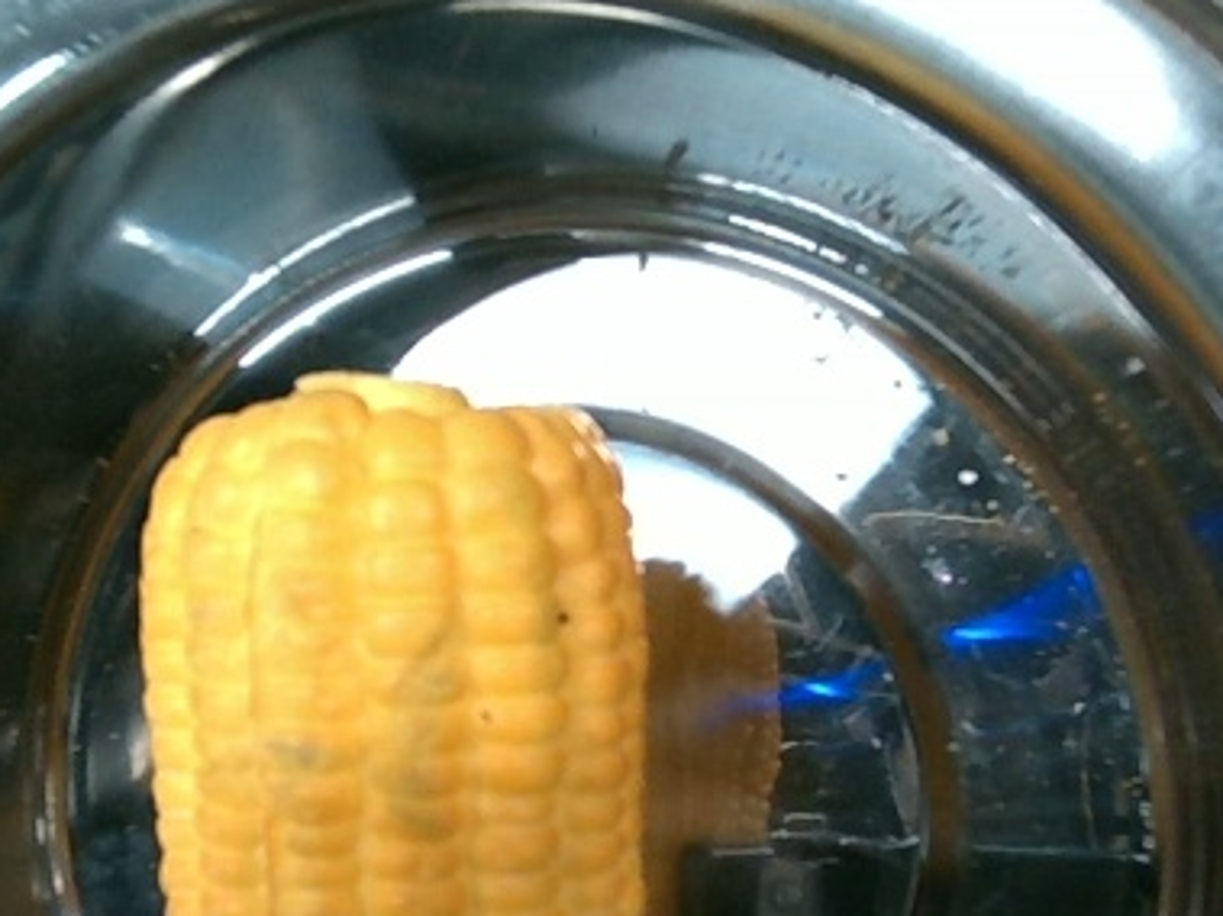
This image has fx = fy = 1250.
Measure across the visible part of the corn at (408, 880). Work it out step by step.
True size ~ 4.3 cm
Edge pixels: (166, 880), (640, 880)
Size in the image = 640 - 166 = 474 px
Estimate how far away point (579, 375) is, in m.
0.206
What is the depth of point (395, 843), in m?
0.105
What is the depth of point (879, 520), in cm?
19.2
